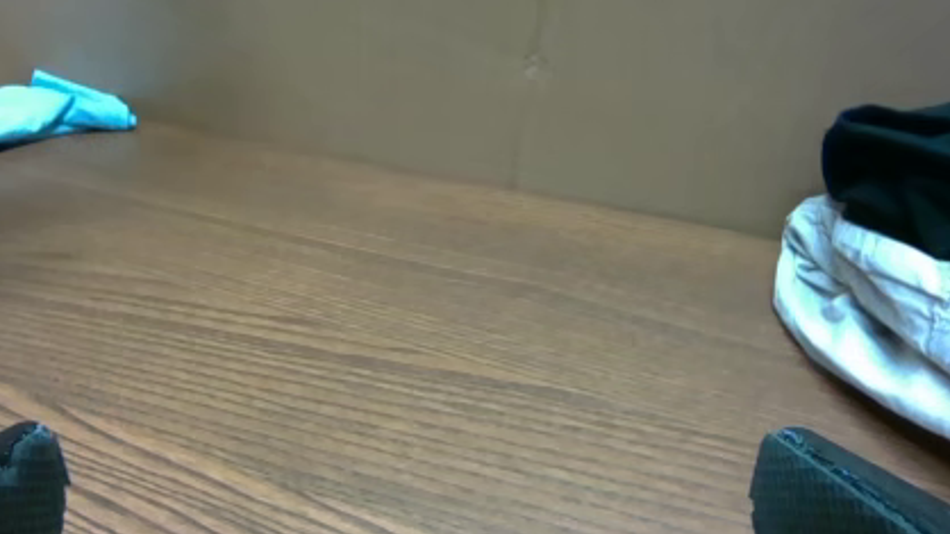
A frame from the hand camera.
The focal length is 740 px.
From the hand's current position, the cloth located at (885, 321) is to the right.
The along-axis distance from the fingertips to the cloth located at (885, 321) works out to 26 cm.
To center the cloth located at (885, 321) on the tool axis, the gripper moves 26 cm to the right and 16 cm down.
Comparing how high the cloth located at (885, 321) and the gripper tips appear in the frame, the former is higher.
